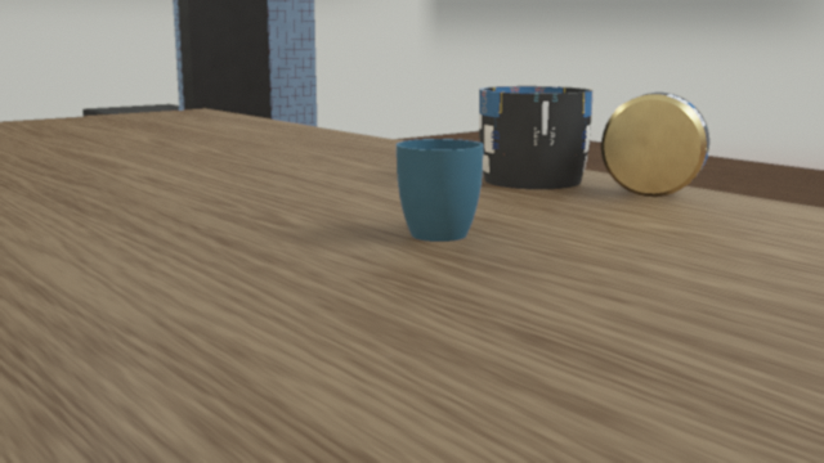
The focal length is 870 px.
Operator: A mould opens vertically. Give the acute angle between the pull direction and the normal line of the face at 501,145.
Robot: roughly 86 degrees
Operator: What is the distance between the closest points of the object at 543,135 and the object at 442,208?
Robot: roughly 15 centimetres
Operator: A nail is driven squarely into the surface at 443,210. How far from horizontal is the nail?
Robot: roughly 12 degrees
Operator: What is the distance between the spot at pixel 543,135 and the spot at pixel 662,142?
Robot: roughly 10 centimetres
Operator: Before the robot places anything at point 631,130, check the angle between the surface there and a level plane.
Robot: roughly 90 degrees
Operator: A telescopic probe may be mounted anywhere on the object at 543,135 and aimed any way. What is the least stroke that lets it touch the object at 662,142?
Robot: roughly 2 centimetres
